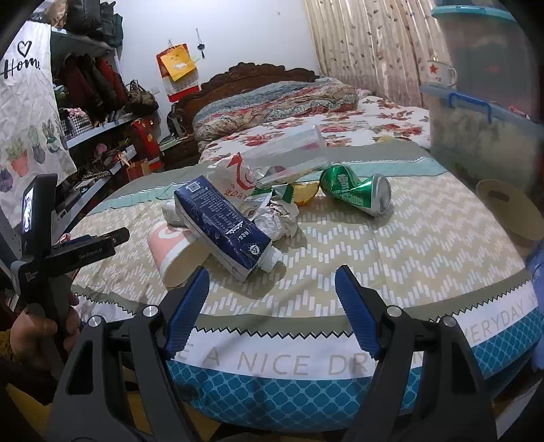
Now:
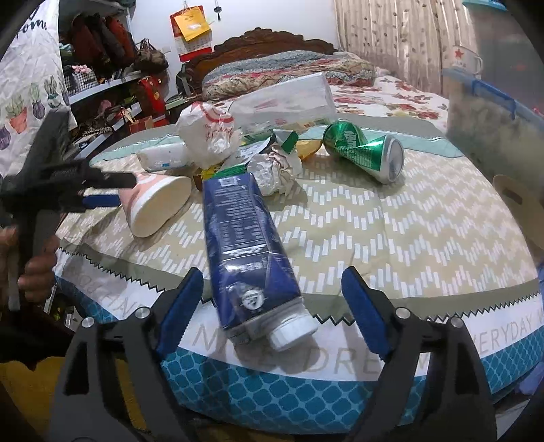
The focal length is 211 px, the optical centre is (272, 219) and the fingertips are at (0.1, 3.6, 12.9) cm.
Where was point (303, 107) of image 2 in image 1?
[301, 159]
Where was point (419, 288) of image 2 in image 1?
[412, 299]
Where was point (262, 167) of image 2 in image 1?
[266, 218]
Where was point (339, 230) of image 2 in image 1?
[342, 263]
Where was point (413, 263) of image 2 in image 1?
[405, 280]
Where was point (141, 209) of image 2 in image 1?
[171, 264]
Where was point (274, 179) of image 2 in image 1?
[277, 225]
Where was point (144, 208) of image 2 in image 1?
[173, 263]
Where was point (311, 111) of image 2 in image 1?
[309, 162]
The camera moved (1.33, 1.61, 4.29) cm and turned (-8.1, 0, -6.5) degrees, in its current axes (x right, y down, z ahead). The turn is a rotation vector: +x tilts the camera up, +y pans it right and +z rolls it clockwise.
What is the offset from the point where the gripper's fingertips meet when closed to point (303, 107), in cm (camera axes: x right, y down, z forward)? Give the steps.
Same point in image 1: (301, 159)
Lens distortion: too large to triangulate
Depth by eye: about 23.4 cm
Right of the camera: about 3.9 cm
Down from the camera: about -13.8 cm
Offset = (right, down, depth) - fingertips = (3.9, -13.8, 23.4) - (0.1, 3.6, 12.9) = (3.8, -17.4, 10.5) cm
Between the fingers? no
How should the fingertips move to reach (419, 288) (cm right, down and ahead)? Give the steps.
Same point in image 1: (412, 299)
Lens distortion: large, but it has little effect on this depth
With the camera's turn undone = (412, 299) rotated by (8.1, 0, 6.5) degrees = (398, 281)
Disparity in x = 398 - 419 = -21 px
Pixels from centre = 398 - 272 = 126 px
Depth = (focal length * move right - pixels from centre * move ahead) / disparity = (211 * 1.33 - 126 * 4.29) / (-21) = (280.63 - 540.54) / (-21) = -259.91 / (-21) = 12.4 cm
Right of the camera: about 11.1 cm
Down from the camera: about 5.2 cm
Offset = (right, down, depth) - fingertips = (11.1, 5.2, 12.4) - (0.1, 3.6, 12.9) = (11.0, 1.6, -0.5) cm
Between the fingers? no
